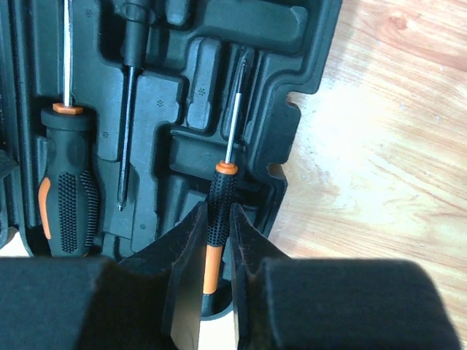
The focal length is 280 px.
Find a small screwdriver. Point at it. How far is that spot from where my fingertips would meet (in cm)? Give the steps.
Where the fingertips would meet: at (219, 210), depth ≈ 14.9 cm
Small screwdriver: at (220, 198), depth ≈ 13.9 cm
Ahead = object depth − fingertip depth = 13.9 − 14.9 = -1.0 cm
Right of the fingertips ≈ 0.1 cm
Down from the fingertips ≈ -0.7 cm
Straight-line distance = √(ahead² + right² + down²) = √((-1.0)² + 0.1² + (-0.7)²) = 1.2 cm
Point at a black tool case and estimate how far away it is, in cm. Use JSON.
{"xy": [200, 38], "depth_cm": 12.9}
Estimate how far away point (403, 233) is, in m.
0.168
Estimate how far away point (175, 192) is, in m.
0.155
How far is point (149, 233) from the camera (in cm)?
16.4
